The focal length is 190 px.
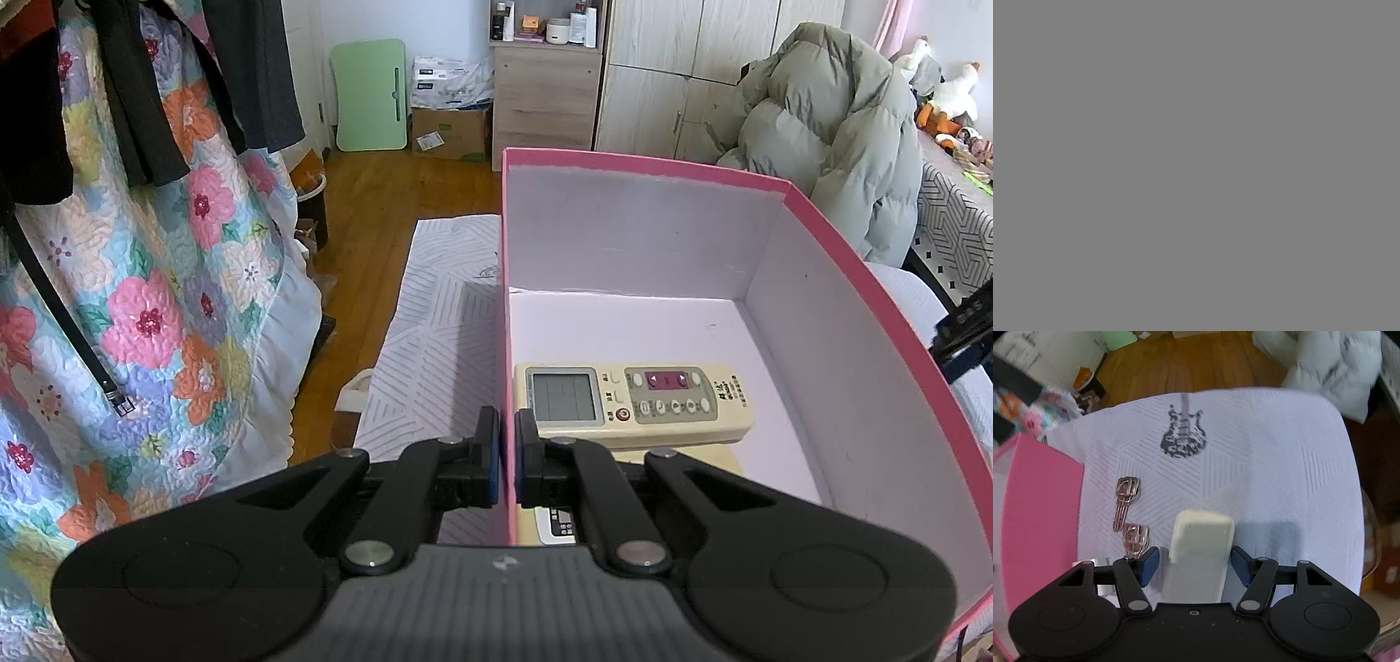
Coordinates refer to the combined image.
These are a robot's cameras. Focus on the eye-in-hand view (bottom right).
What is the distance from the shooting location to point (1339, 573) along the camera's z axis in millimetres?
134

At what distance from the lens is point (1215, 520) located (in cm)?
12.6

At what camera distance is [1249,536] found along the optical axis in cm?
16.1

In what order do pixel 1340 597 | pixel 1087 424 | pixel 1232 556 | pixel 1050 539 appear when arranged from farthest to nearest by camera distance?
1. pixel 1087 424
2. pixel 1050 539
3. pixel 1232 556
4. pixel 1340 597

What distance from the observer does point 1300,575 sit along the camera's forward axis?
0.073 metres

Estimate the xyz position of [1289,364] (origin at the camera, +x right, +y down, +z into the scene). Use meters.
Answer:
(0.353, -0.538, 0.493)

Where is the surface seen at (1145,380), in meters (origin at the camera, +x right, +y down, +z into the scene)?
(-0.387, -0.989, 1.208)

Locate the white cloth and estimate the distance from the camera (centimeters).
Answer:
[1273, 458], 16.8 centimeters

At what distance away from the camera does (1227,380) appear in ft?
3.387

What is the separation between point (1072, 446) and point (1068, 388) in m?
1.416

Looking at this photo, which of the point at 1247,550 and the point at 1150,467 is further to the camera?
the point at 1150,467

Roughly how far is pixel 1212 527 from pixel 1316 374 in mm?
593

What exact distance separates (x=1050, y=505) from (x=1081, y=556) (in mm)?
75

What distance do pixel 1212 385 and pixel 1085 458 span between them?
1135mm

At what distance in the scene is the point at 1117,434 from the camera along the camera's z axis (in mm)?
215

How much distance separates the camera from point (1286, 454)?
165 millimetres

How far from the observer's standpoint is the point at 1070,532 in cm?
18.7

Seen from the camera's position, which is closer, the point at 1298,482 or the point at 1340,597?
the point at 1340,597
